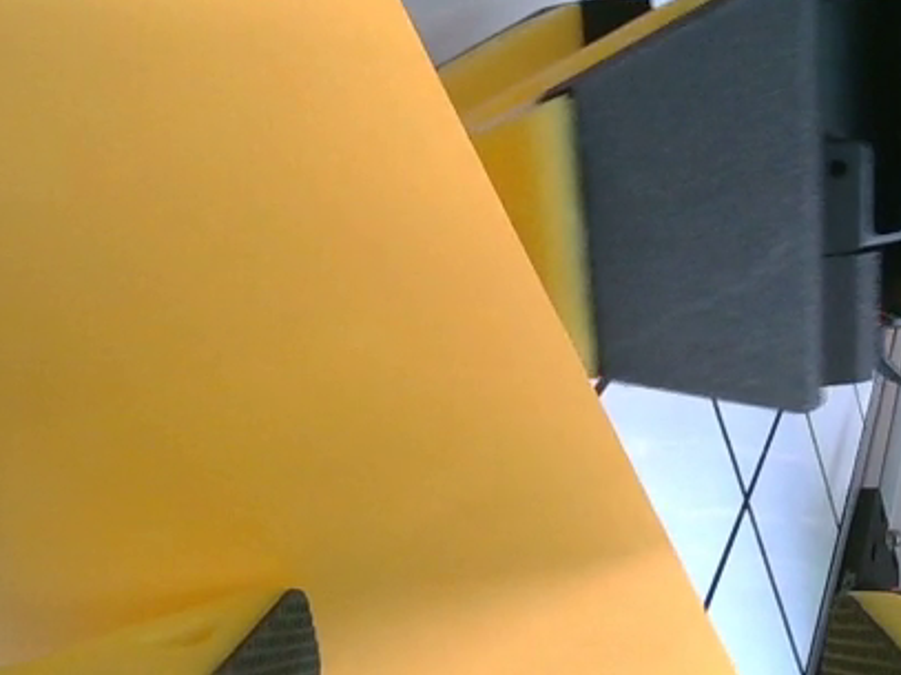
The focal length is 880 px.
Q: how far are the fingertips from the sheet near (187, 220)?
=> Approx. 58 mm
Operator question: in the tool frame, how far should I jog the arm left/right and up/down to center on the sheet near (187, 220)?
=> Left by 37 mm, then up by 43 mm
